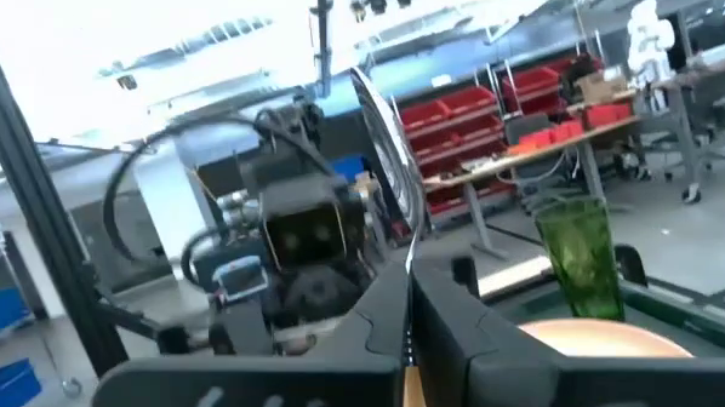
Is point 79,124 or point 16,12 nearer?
point 16,12

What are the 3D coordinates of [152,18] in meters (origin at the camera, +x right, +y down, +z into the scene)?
(-1.851, -1.626, 3.457)

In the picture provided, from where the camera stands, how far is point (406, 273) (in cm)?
9.5

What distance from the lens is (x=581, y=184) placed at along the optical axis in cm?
354.7

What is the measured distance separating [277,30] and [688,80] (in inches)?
139.66

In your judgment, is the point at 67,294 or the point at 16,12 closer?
the point at 67,294

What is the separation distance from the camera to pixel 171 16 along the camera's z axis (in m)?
3.513

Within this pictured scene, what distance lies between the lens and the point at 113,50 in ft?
11.995

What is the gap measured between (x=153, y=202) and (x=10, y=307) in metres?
1.897

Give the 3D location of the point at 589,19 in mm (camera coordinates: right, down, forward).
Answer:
(2799, -2260, 4786)

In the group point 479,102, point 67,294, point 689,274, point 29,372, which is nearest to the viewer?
point 67,294

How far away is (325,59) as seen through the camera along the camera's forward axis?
445.8 centimetres

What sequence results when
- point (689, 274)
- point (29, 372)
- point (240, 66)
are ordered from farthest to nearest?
point (240, 66)
point (29, 372)
point (689, 274)

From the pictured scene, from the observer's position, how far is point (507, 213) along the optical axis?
403.6cm

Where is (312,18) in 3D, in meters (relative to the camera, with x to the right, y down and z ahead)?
(-0.504, -1.853, 3.945)

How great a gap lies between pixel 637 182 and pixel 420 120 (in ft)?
6.980

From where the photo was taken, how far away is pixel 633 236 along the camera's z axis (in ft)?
8.476

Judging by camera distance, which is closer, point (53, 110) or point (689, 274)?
point (689, 274)

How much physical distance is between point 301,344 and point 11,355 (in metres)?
4.791

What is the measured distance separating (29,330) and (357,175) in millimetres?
3582

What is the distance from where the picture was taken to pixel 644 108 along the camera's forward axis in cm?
306.3

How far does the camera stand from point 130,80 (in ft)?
13.466

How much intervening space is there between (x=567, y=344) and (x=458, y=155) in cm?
337.2
